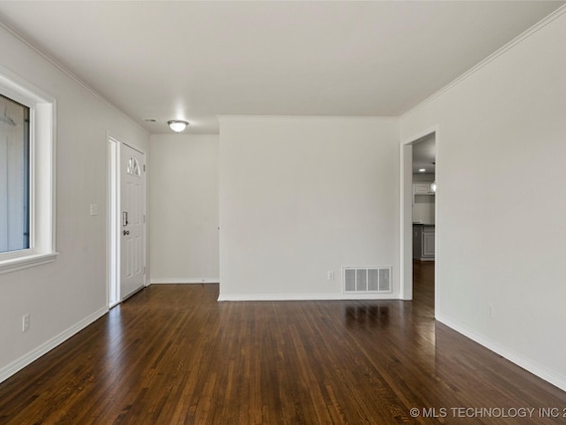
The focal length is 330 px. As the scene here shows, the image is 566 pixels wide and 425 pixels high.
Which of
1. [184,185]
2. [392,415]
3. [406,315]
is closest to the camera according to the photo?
[392,415]

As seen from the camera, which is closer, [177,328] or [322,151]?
[177,328]

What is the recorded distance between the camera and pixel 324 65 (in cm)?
304

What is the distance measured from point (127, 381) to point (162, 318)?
1442 mm

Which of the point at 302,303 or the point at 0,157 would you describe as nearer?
the point at 0,157

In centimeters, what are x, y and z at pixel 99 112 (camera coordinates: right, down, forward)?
(-215, -117, 380)

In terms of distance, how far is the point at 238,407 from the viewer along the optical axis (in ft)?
6.70

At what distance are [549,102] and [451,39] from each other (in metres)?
0.85

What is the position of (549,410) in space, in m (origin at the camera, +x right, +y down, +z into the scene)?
(1.63, 1.21, 2.06)

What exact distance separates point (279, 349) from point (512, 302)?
6.51ft

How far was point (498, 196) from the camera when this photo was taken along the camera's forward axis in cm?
291

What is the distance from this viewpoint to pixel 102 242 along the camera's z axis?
389 cm

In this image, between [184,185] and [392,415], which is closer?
[392,415]

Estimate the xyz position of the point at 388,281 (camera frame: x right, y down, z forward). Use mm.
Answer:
(1503, 984, 4758)

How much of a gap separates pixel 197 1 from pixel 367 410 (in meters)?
2.78

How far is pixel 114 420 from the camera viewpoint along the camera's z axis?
1891mm

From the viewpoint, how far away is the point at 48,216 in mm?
2859

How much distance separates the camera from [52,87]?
9.51ft

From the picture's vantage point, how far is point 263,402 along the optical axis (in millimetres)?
2100

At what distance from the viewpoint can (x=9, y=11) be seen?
2177 mm

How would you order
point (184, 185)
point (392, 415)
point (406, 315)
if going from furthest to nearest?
point (184, 185)
point (406, 315)
point (392, 415)

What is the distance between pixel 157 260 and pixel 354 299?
3.34 m

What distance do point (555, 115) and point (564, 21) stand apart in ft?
2.05
